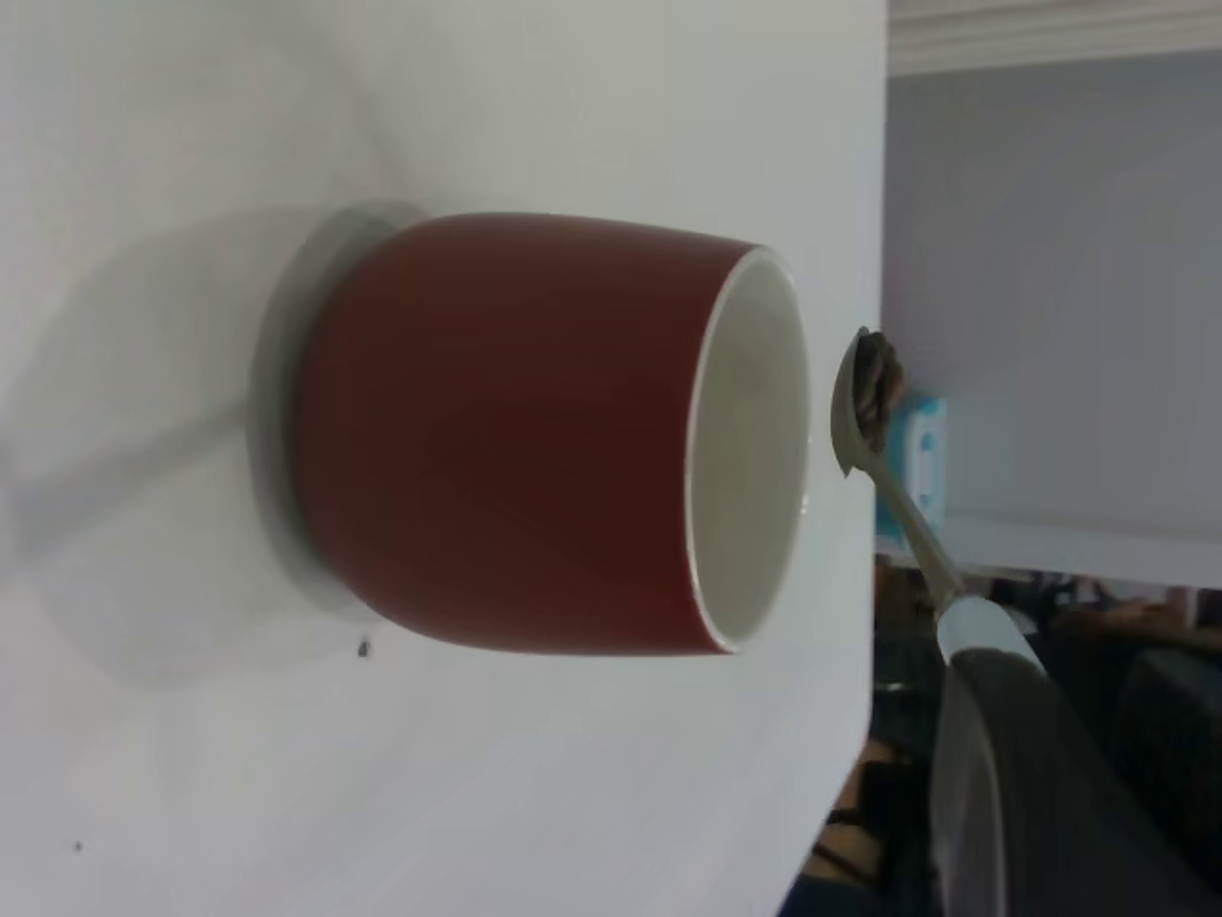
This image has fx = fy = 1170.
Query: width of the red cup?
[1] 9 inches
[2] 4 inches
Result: [2]
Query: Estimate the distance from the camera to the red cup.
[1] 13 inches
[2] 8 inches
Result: [2]
